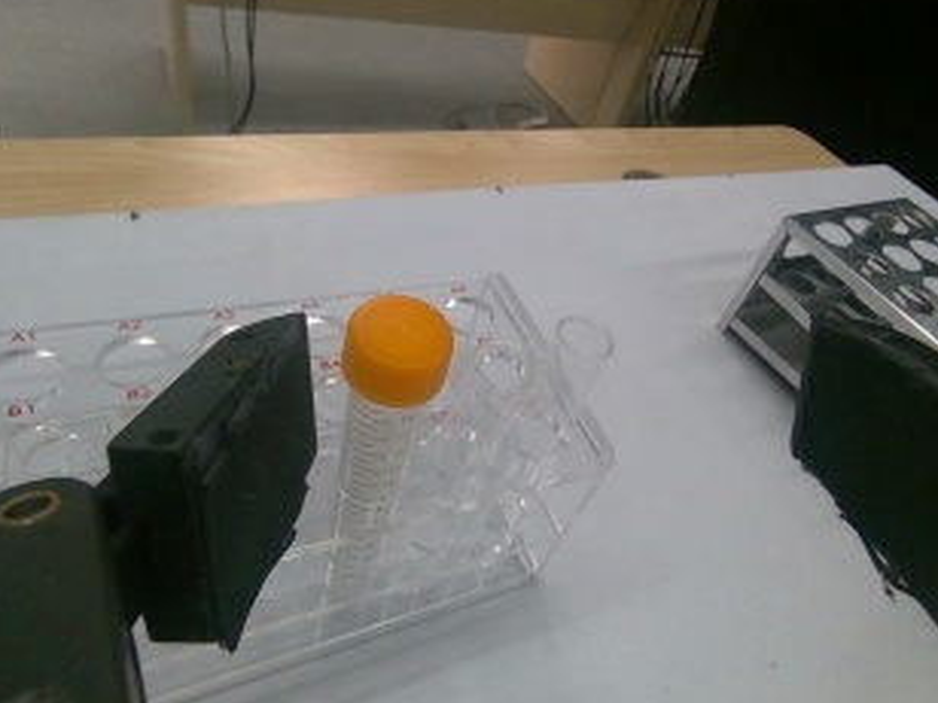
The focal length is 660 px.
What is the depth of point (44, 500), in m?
0.061
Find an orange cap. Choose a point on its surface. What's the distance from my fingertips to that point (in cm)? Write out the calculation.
Where the fingertips would meet: pixel (545, 356), depth ≈ 11.2 cm
Orange cap: pixel (394, 363), depth ≈ 12.2 cm
Ahead = object depth - fingertip depth = 12.2 - 11.2 = 1.0 cm
Right of the fingertips ≈ -2.7 cm
Down from the fingertips ≈ 0.2 cm
Straight-line distance = √(ahead² + right² + down²) = √(1.0² + (-2.7)² + 0.2²) = 2.9 cm
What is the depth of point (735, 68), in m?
1.382
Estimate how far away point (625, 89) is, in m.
1.759
